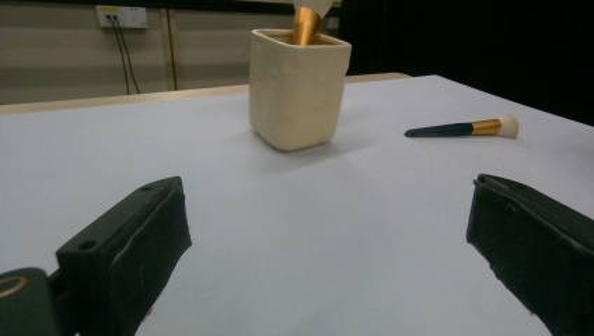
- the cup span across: 0.094 m
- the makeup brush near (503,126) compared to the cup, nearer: the cup
